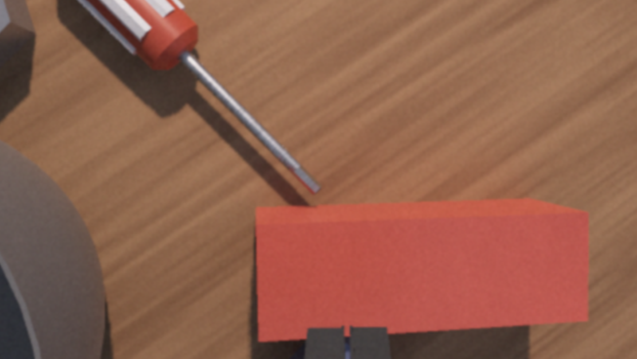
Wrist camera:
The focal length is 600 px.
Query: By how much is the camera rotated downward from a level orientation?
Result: 83 degrees
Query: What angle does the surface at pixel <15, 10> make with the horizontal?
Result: 90 degrees
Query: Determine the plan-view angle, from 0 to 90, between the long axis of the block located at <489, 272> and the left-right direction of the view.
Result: 1 degree
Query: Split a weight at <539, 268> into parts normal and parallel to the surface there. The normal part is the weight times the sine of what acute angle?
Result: 90 degrees
